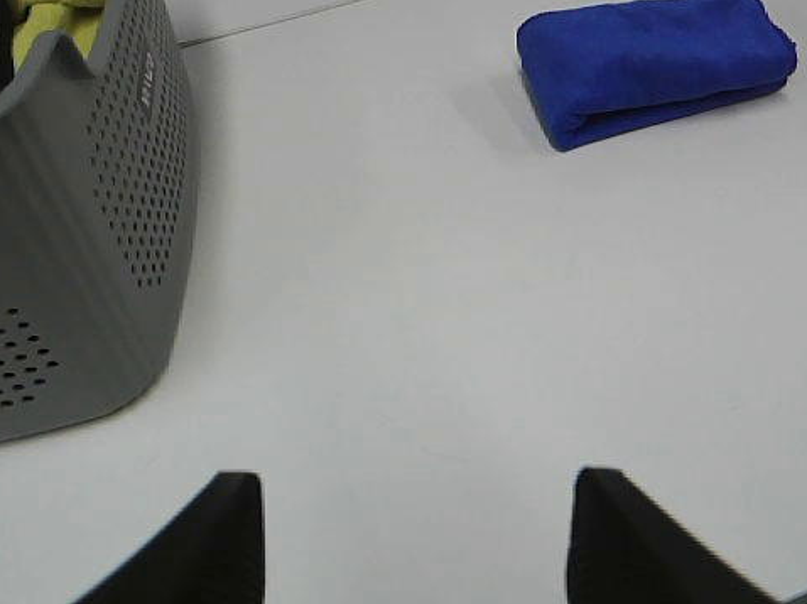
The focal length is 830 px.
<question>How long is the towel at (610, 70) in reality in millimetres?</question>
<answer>~160 mm.</answer>
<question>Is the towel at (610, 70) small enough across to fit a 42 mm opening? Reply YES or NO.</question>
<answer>NO.</answer>
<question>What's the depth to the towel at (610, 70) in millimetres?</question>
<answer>~536 mm.</answer>
